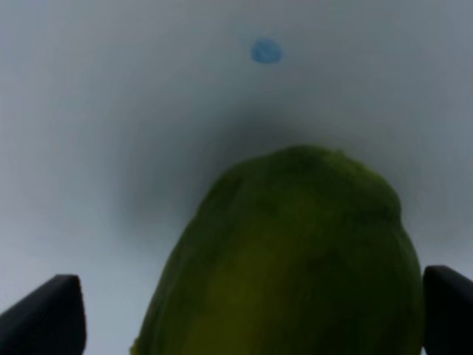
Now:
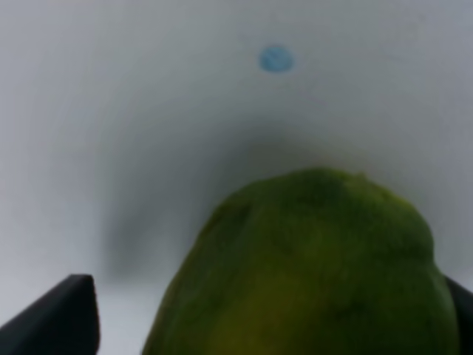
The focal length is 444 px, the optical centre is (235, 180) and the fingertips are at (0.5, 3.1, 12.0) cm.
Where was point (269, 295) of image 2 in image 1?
[256, 253]
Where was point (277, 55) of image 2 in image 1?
[267, 48]
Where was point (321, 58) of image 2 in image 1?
[307, 51]
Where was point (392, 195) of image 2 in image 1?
[365, 168]
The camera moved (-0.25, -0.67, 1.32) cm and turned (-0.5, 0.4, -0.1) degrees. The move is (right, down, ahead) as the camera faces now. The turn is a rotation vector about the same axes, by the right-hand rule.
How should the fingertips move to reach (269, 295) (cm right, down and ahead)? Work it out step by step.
Same point in image 1: (256, 253)
Lens distortion: small
With the camera's turn undone = (256, 253) rotated by (0.5, -0.4, 0.1) degrees = (253, 249)
Disparity in y = 249 - 295 = -46 px
Pixels from centre = 249 - 180 = 69 px
Depth = (focal length · move down - pixels from centre · move ahead) / disparity = (444 · (-0.67) - 69 · 1.32) / (-46) = (-297.48 - 91.08) / (-46) = -388.56 / (-46) = 8.4 cm
Right of the camera = (x - centre x) · depth / focal length = (269 - 235) · 8.4 / 444 = 0.6 cm
Down from the camera = (y - centre y) · depth / focal length = (295 - 180) · 8.4 / 444 = 2.2 cm
Offset = (right, down, depth) - fingertips = (0.6, 2.2, 8.4) - (0.5, 3.1, 12.0) = (0.1, -0.9, -3.6) cm
If I closed now, would that point be between the fingertips? no
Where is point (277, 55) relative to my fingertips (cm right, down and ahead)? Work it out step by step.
Same point in image 1: (267, 48)
Lens distortion: small
With the camera's turn undone = (267, 48) rotated by (0.5, -0.4, 0.1) degrees = (264, 44)
Disparity in x = 264 - 277 = -13 px
Pixels from centre = 264 - 235 = 29 px
Depth = (focal length · move right - pixels from centre · move ahead) / disparity = (444 · (-0.25) - 29 · 1.32) / (-13) = (-111 - 38.28) / (-13) = -149.28 / (-13) = 11.5 cm
Right of the camera = (x - centre x) · depth / focal length = (277 - 235) · 11.5 / 444 = 1.1 cm
Down from the camera = (y - centre y) · depth / focal length = (55 - 180) · 11.5 / 444 = -3.2 cm
Offset = (right, down, depth) - fingertips = (1.1, -3.2, 11.5) - (0.5, 3.1, 12.0) = (0.6, -6.3, -0.5) cm
If I closed now, would that point be between the fingertips? no
